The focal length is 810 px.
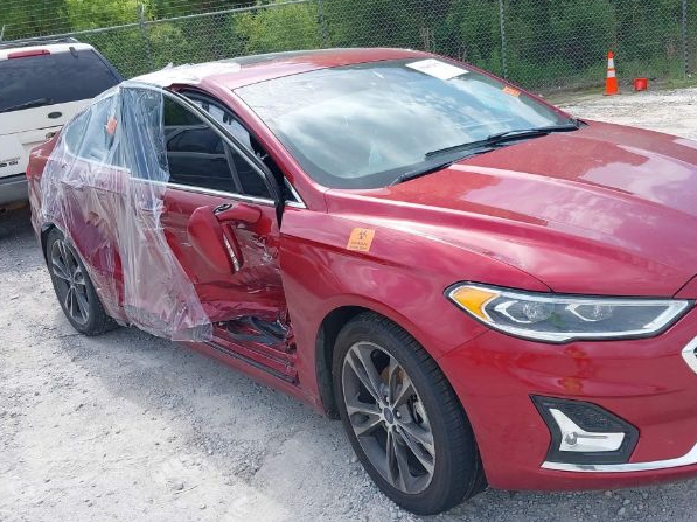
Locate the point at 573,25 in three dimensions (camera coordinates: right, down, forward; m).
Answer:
(4.09, -4.29, 14.47)

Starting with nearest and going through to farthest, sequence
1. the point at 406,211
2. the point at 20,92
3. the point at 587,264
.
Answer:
the point at 587,264
the point at 406,211
the point at 20,92

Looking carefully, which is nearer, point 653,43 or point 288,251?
point 288,251

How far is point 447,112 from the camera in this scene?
3853mm

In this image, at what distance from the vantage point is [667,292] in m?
2.41

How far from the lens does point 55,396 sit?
466 cm

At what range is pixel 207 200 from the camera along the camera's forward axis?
3.81m

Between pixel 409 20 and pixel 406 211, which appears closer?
pixel 406 211

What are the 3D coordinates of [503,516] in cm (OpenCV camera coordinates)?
(57, 95, 296)

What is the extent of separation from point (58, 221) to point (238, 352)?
2038 mm

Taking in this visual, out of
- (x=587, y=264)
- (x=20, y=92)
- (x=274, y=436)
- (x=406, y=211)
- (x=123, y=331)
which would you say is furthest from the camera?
(x=20, y=92)

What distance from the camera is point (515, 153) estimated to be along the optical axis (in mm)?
3472

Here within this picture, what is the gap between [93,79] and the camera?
830 cm

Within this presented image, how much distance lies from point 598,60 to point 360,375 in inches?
523

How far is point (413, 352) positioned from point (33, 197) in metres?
4.11

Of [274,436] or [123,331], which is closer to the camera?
[274,436]

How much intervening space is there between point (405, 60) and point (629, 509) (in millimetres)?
2554

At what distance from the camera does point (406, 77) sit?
409cm

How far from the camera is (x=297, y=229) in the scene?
10.6 feet

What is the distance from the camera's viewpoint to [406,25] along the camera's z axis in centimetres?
1491

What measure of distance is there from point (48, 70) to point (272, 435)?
18.8 ft

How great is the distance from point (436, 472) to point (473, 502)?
37cm

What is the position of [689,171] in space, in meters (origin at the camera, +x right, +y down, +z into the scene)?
(1.36, -0.36, 3.15)
